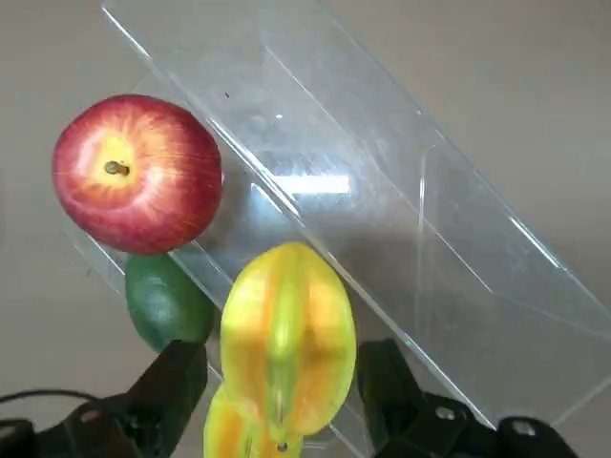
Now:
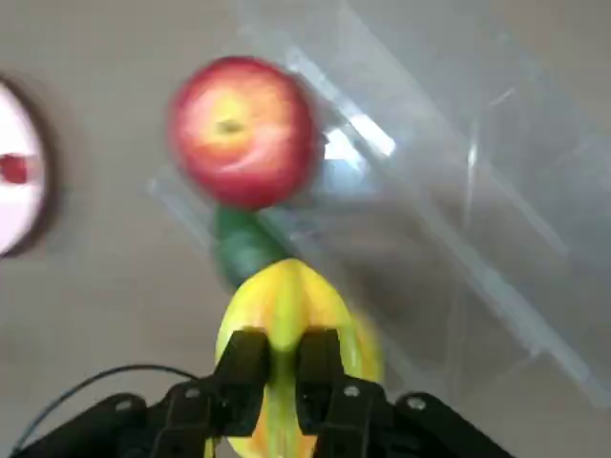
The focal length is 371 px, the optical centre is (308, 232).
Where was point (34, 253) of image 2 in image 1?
out of view
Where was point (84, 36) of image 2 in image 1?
out of view
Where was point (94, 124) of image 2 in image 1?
[1, 160]
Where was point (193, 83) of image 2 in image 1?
[75, 118]
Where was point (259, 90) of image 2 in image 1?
[149, 126]
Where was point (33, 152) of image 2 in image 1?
out of view
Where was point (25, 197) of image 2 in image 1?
out of view
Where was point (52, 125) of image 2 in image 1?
out of view
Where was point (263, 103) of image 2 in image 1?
[154, 140]
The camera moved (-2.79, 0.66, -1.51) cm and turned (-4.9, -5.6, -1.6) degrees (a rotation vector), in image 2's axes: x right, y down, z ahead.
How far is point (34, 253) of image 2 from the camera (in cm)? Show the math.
Match in image 1: out of view, so can't triangulate
Estimated depth ≈ 39.4 cm
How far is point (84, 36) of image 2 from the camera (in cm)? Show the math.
Match in image 1: out of view, so can't triangulate
Estimated depth ≈ 34.7 cm
